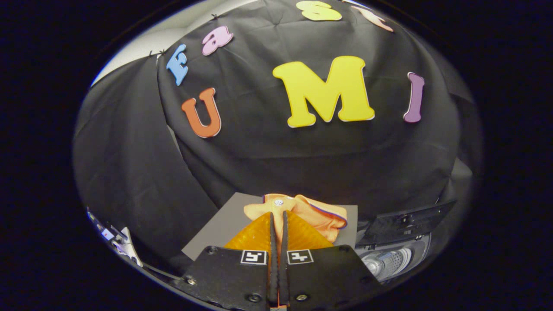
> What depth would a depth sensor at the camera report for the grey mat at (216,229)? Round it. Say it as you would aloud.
twenty-nine centimetres
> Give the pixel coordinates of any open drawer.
not in the image
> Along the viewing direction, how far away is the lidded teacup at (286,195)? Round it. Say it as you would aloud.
not visible
